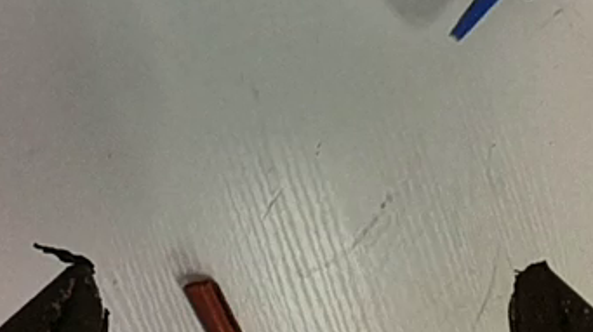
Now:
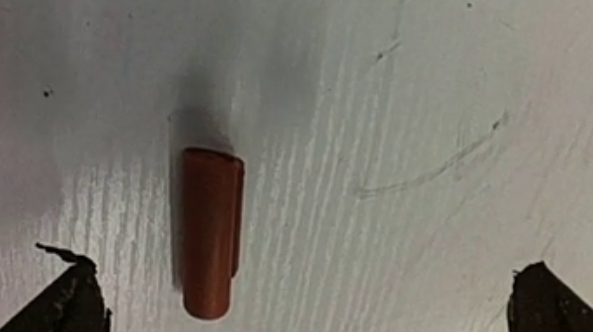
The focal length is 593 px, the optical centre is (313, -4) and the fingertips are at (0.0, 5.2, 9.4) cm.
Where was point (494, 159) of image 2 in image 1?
[396, 223]
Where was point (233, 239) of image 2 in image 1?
[227, 318]
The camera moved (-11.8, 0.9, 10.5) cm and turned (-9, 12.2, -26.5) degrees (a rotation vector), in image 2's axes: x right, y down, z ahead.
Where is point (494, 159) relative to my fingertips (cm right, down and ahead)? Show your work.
In image 1: (396, 223)
Lens distortion: large, but it has little effect on this depth
Corrected for the turn = (396, 223) rotated by (9, -12.2, 26.5) degrees = (187, 110)
Disparity in x = 187 - 494 = -307 px
Pixels from centre = 187 - 313 = -126 px
Depth = (focal length · move right - pixels from centre · move ahead) / disparity = (593 · (-11.8) - (-126) · 10.5) / (-307) = (-6997.4 - (-1323)) / (-307) = -5674.4 / (-307) = 18.5 cm
Right of the camera ≈ 6.0 cm
Down from the camera ≈ 5.4 cm
Offset = (right, down, depth) - fingertips = (6.0, 5.4, 18.5) - (0.0, 5.2, 9.4) = (6.0, 0.2, 9.1) cm
Between the fingers? no
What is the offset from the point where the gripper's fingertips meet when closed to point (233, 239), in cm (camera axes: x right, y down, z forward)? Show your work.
In image 1: (227, 318)
Lens distortion: too large to triangulate
Depth ≈ 12.6 cm
Right of the camera ≈ -1.8 cm
Down from the camera ≈ 5.5 cm
Offset = (right, down, depth) - fingertips = (-1.8, 5.5, 12.6) - (0.0, 5.2, 9.4) = (-1.8, 0.3, 3.2) cm
Between the fingers? no
